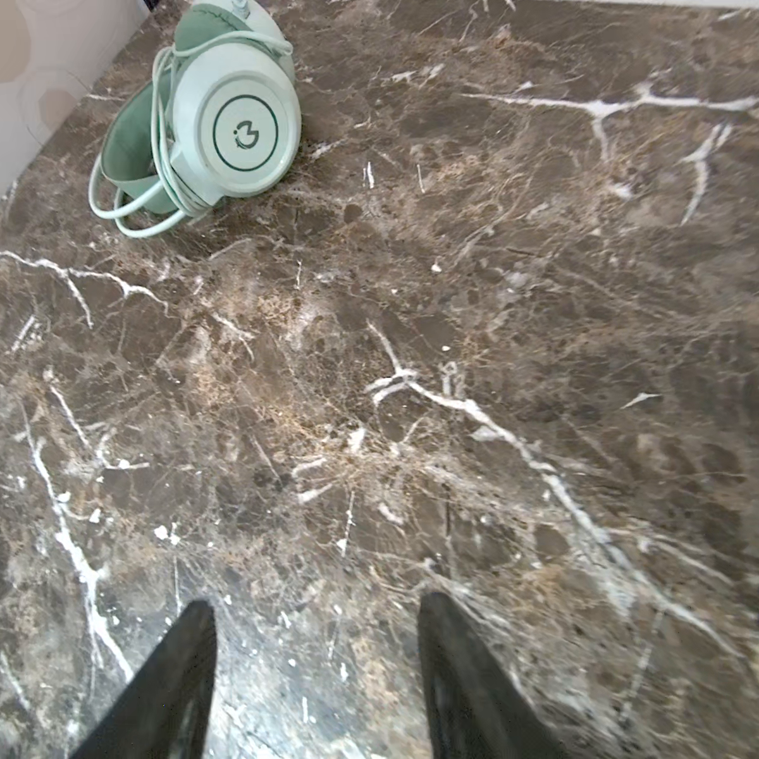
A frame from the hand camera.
**Which way could the marble near column 532, row 367 slide in the image and risk hitting the mint-green headphones near column 212, row 122, left or right?
a) right b) left**
b

**Rotating the picture 90 degrees counterclockwise, which would sit farther left, the mint-green headphones near column 212, row 122 or the marble near column 532, row 367?
a) the mint-green headphones b) the marble**
a

**If the aim is to nudge the mint-green headphones near column 212, row 122 so it ends up nearer the marble near column 532, row 367, should the gripper contact the mint-green headphones near column 212, row 122 on its left or right side from the camera's perspective?
a) left b) right**
a

